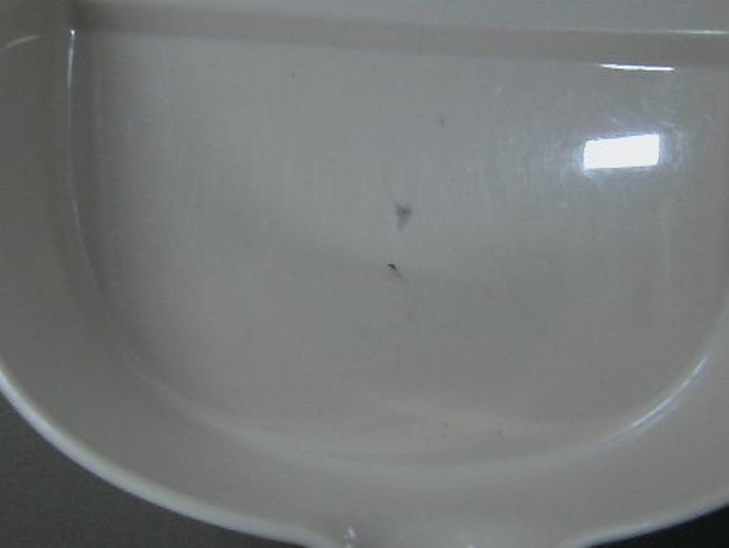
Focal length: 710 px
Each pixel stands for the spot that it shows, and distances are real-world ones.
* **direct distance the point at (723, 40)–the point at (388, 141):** 0.120 metres
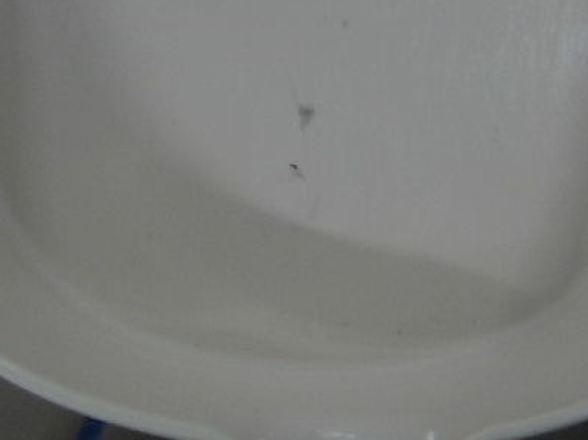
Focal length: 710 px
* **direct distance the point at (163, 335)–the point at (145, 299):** 0.013 metres
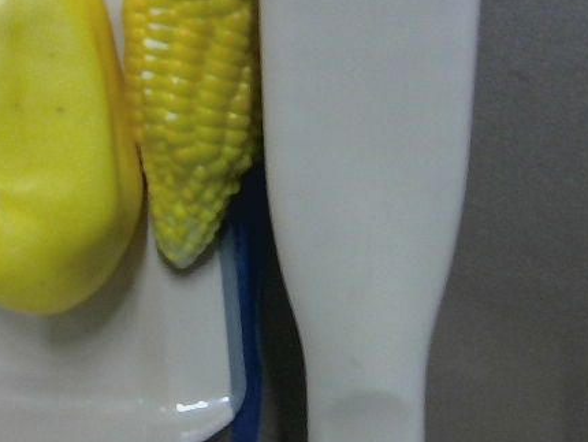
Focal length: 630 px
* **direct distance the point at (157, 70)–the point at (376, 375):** 0.078 metres
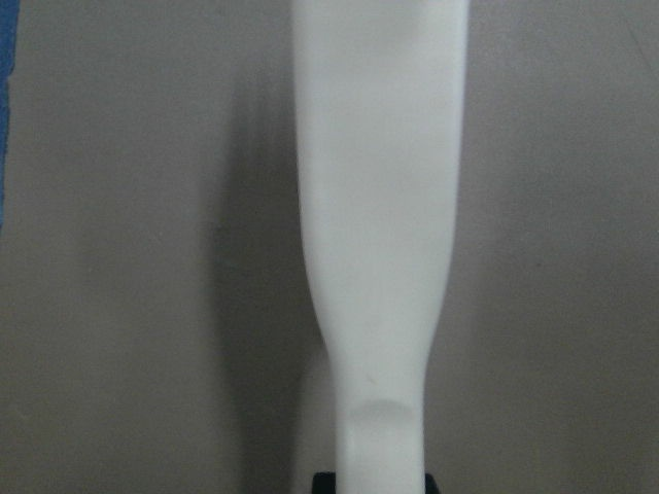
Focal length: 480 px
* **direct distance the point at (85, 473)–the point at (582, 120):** 0.305 metres
